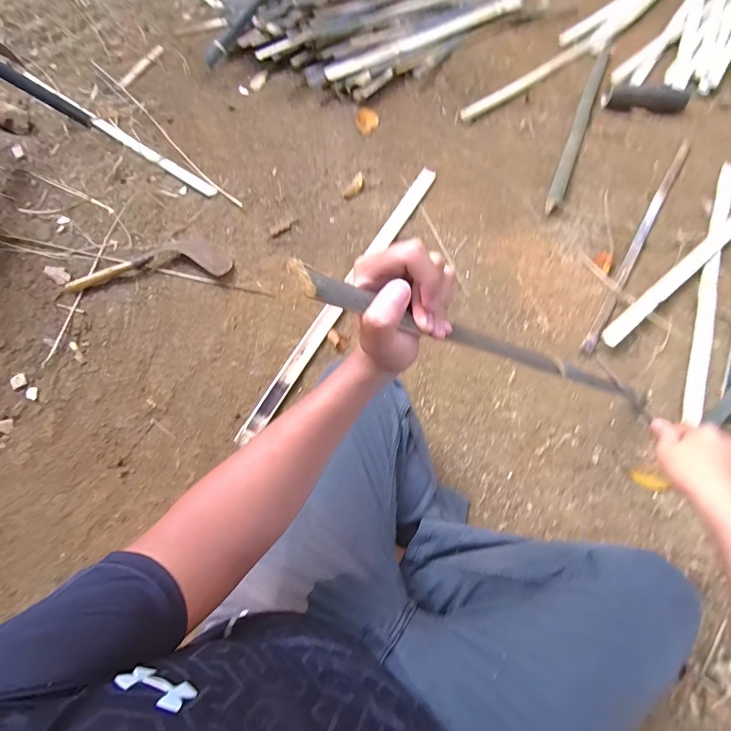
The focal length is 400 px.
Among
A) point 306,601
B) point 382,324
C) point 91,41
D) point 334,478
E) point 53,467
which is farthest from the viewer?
point 91,41

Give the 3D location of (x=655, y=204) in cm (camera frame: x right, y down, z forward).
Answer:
(80.8, -44.8, 110.4)

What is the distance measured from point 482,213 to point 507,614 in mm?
946

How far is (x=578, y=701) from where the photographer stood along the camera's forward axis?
45.8 centimetres

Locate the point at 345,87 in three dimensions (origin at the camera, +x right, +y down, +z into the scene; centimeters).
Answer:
(-6.2, -87.9, 125.1)

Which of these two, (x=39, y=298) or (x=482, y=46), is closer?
(x=39, y=298)

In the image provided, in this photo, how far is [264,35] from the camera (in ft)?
4.329

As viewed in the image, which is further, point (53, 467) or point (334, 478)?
point (53, 467)

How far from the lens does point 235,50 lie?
129.8cm

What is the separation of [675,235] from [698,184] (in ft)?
0.803

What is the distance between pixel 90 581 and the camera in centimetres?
28.4

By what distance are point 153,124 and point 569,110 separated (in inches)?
52.04

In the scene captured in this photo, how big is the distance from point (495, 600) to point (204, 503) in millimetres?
417

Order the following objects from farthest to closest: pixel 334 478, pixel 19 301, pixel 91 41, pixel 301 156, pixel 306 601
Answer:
pixel 91 41, pixel 301 156, pixel 19 301, pixel 334 478, pixel 306 601

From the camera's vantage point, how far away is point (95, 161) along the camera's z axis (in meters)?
1.149

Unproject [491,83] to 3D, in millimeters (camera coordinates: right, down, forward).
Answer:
(424, -945, 1329)

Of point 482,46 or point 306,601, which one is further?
point 482,46

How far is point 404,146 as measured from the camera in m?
1.195

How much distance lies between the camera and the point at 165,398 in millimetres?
861

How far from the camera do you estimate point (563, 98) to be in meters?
1.314

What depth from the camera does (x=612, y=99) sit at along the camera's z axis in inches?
51.81

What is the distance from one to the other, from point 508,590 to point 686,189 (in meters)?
1.254

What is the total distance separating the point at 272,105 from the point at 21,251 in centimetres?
84.7
